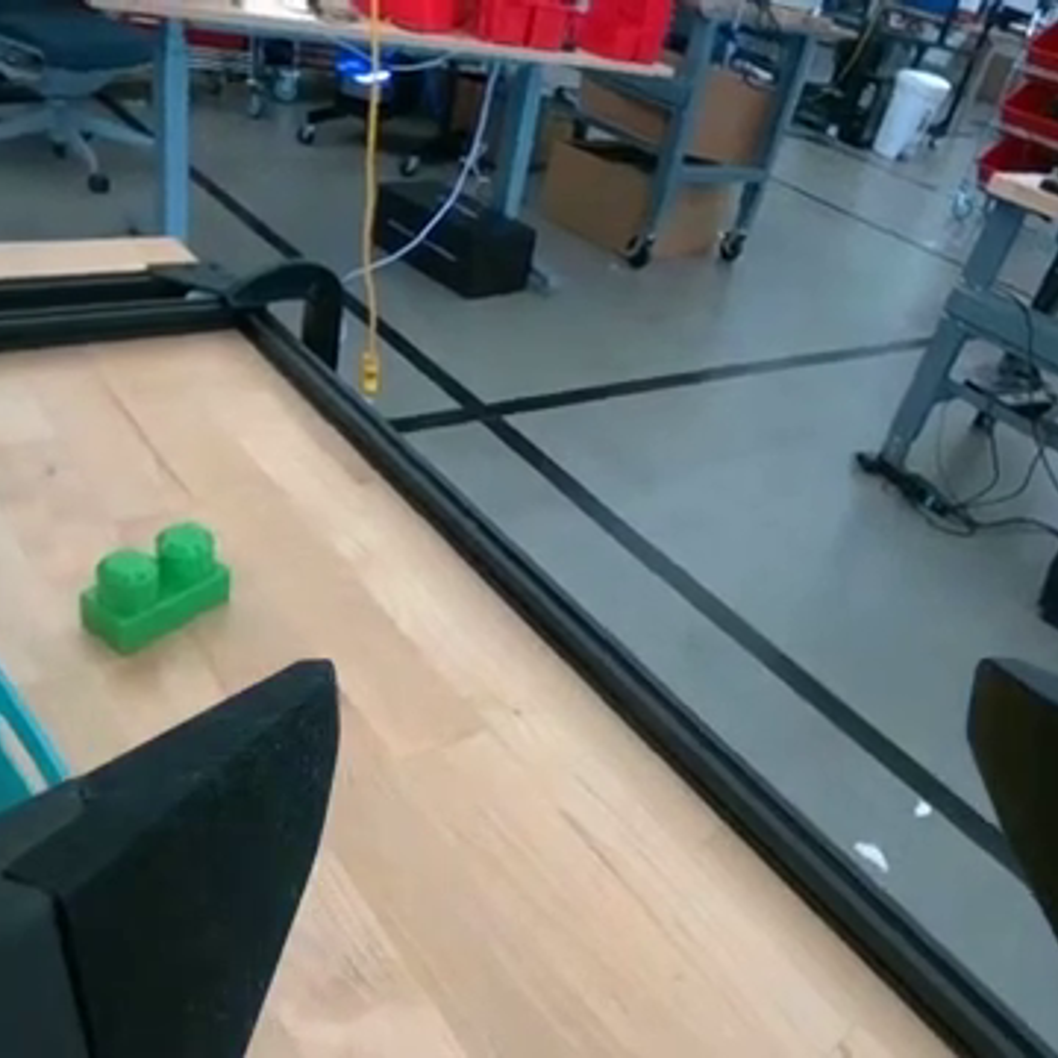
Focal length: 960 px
In reality, the green block is 0.04m wide.
The distance between the lens and the green block is 0.44m.
